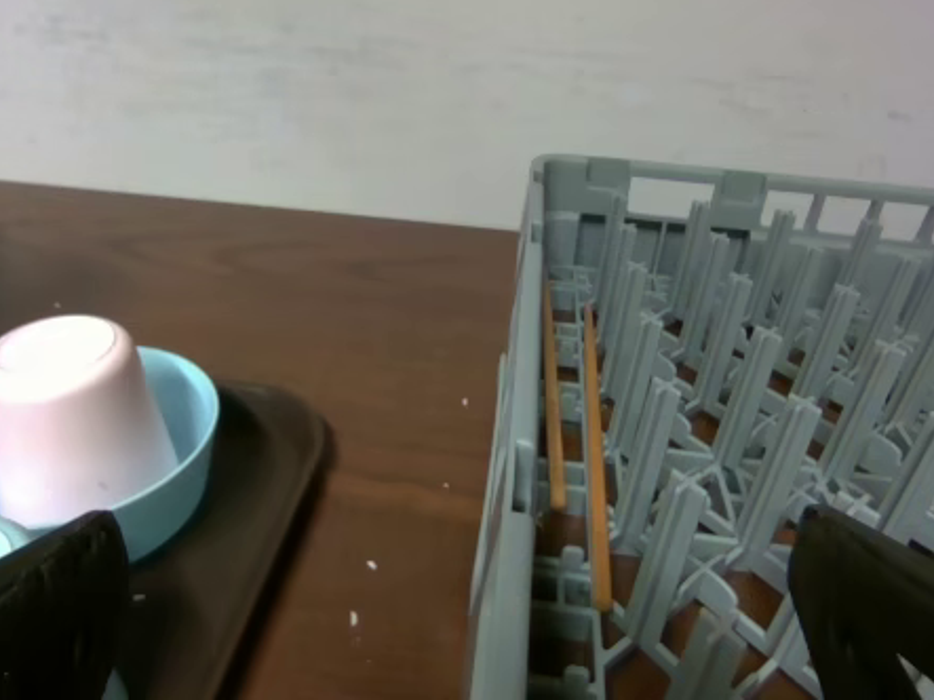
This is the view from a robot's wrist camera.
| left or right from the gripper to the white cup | left |
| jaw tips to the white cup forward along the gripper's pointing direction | 5.5 inches |
